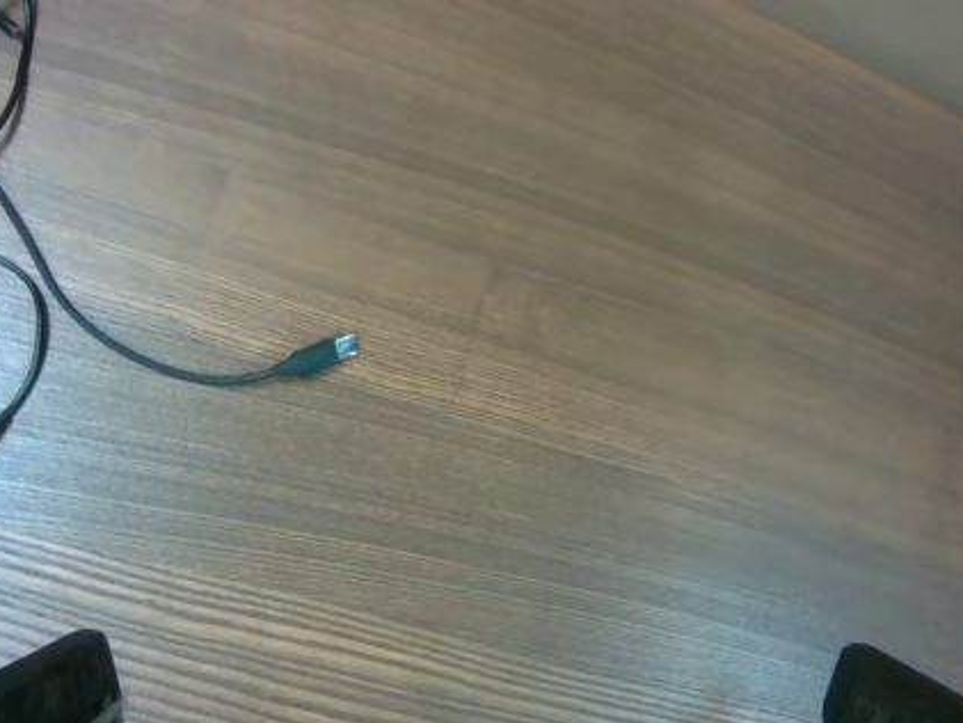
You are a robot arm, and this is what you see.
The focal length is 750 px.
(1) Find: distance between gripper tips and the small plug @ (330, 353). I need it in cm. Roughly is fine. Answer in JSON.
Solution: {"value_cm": 34}
